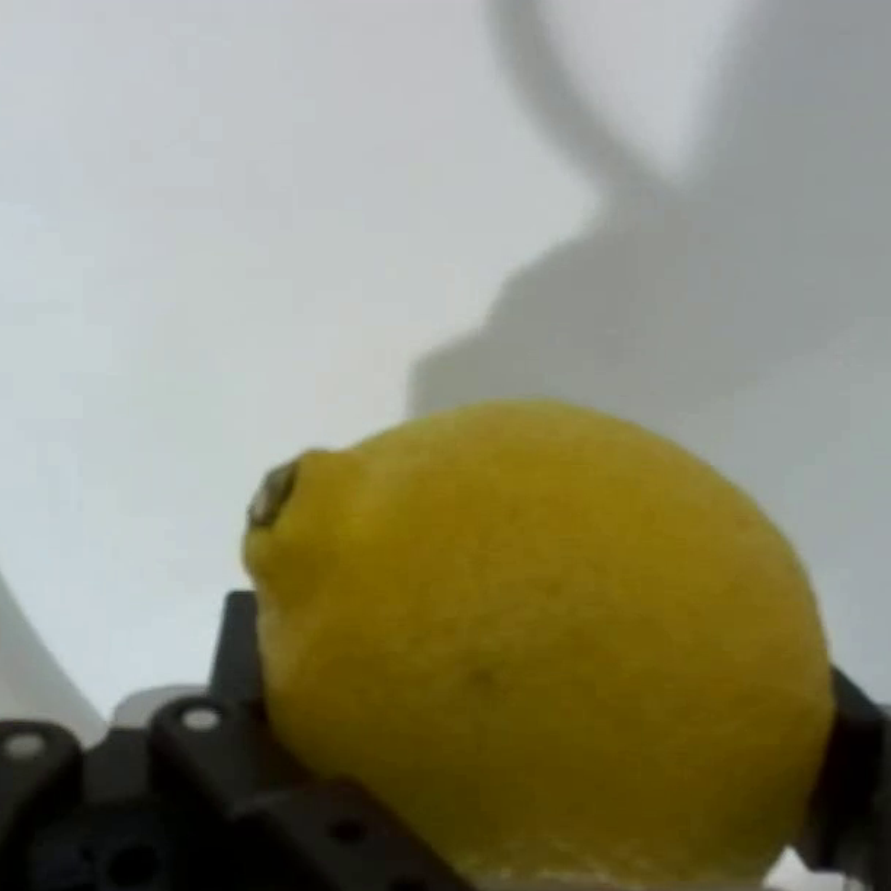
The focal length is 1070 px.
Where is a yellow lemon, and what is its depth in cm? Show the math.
Location: (534, 582)
Endpoints: (259, 644), (824, 644)
Size in pixels = 824 - 259 = 565 px
Physical size ≈ 6.6 cm
Depth = focal length * physical size / size in pixels = 1070 * 6.6 / 565 = 12.5 cm
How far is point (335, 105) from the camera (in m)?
0.167
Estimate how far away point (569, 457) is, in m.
0.126
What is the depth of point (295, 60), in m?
0.164
